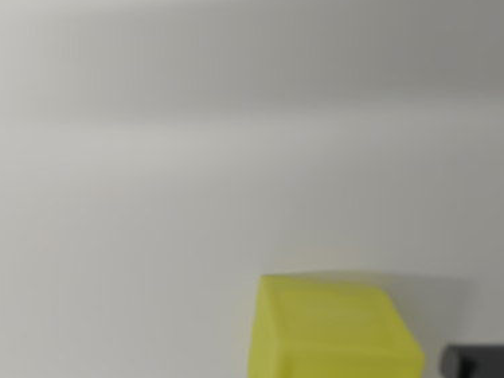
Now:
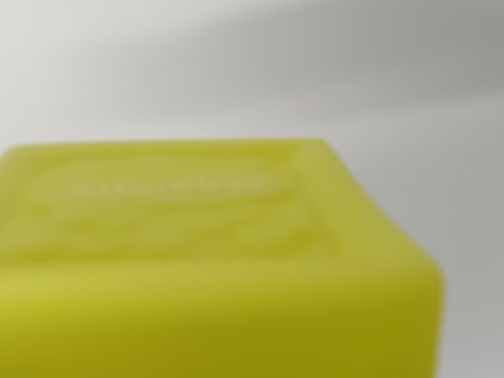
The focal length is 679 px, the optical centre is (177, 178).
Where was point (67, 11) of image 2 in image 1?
[194, 247]
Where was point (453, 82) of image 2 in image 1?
out of view
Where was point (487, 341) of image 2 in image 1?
out of view
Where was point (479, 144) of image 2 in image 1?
out of view
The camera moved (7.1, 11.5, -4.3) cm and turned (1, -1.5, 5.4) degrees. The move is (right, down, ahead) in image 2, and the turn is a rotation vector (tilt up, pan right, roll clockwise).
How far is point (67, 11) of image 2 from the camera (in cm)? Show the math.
In image 1: (194, 247)
Lens distortion: small
Corrected for the turn = (194, 247) rotated by (-1, 1.5, -5.4) degrees = (219, 256)
Disparity in y = 256 - 11 = 245 px
Pixels from centre = 256 - 178 = 78 px
Depth = (focal length * move down - pixels from centre * move ahead) / disparity = (679 * 11.5 - 78 * (-4.3)) / 245 = (7808.5 - (-335.4)) / 245 = 8143.9 / 245 = 33.2 cm
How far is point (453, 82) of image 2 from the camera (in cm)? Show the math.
In image 1: out of view, so can't triangulate
Estimated depth ≈ 33.5 cm
